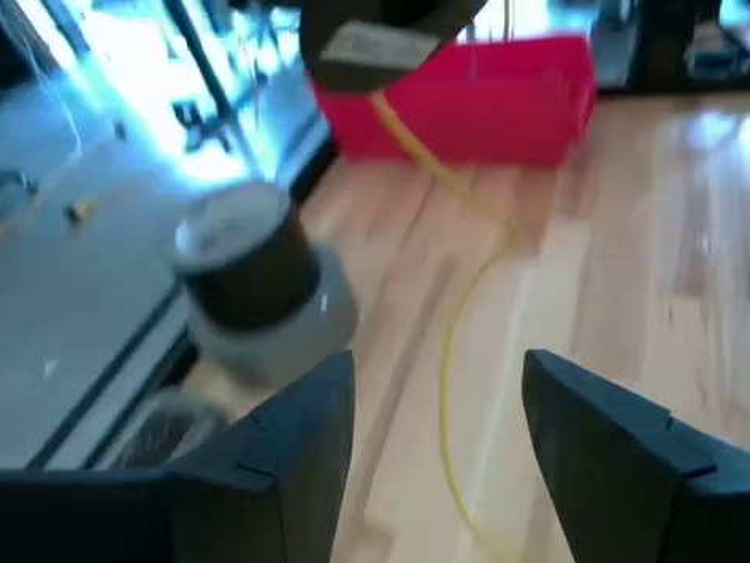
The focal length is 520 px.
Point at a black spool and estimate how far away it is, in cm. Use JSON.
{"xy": [244, 262], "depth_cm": 35.5}
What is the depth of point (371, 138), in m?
0.607
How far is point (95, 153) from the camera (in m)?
3.124
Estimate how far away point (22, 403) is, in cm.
168.5
